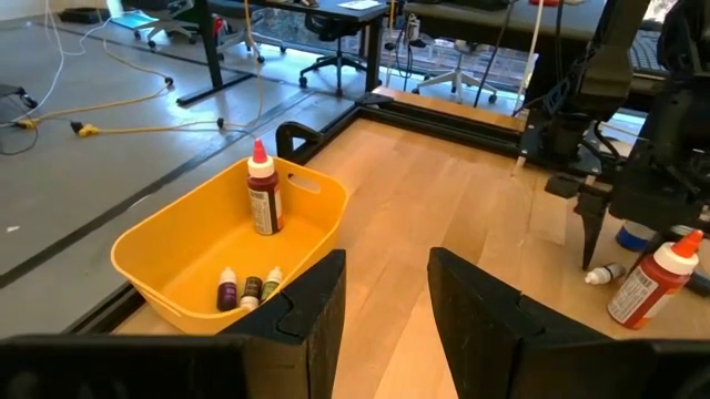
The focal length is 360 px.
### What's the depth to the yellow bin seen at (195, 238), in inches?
roughly 15.3 in

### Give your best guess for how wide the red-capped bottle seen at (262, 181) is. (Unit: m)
roughly 0.031 m

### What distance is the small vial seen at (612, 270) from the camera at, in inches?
roughly 15.9 in

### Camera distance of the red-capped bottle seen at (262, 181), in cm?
roughly 39.3 cm

